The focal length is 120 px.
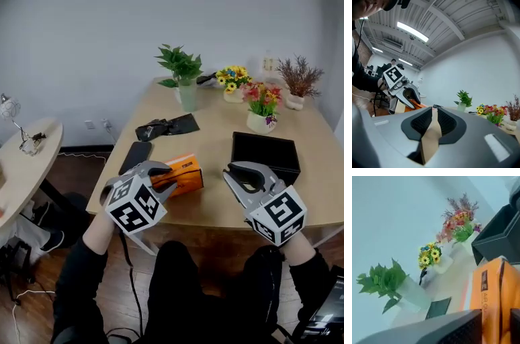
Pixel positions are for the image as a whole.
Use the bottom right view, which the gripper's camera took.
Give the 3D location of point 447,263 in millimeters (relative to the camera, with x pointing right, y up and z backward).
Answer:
(55, -21, -638)

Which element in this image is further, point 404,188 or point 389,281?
point 404,188

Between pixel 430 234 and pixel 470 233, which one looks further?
pixel 430 234

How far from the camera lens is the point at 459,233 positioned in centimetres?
47.3

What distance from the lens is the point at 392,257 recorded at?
103.1 cm

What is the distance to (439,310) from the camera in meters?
0.412

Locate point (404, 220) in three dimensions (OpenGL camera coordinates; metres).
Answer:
(-0.284, 0.323, -1.082)

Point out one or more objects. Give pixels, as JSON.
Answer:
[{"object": "pack", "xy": [500, 306]}]

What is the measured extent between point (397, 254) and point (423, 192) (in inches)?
24.71

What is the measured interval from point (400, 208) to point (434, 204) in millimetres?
327

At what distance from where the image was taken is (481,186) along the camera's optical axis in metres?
1.060

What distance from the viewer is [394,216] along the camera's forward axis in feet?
3.467

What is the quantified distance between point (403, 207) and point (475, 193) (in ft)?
2.272

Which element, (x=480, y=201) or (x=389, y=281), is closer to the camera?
(x=389, y=281)

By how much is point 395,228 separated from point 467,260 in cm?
75.2

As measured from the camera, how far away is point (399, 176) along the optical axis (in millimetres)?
1078

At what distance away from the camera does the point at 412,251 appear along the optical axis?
42.90 inches

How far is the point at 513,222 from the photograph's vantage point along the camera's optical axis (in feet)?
0.675
